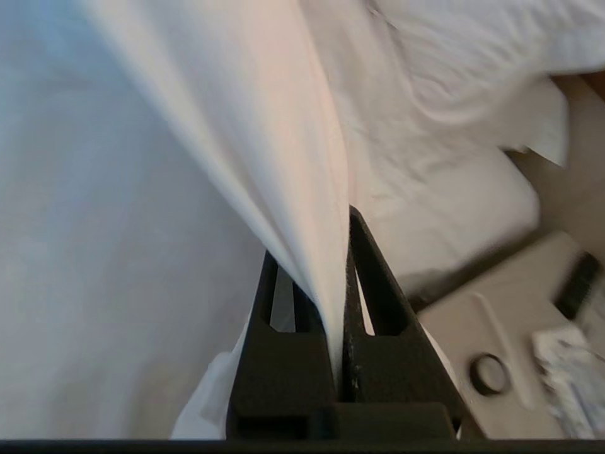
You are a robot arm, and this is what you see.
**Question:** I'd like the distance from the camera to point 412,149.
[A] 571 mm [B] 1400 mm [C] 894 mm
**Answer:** A

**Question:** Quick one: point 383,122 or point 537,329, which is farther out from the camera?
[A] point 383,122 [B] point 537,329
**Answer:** B

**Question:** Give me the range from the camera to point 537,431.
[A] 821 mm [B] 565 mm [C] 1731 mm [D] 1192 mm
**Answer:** B

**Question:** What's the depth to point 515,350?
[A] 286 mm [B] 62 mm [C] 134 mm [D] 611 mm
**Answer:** D

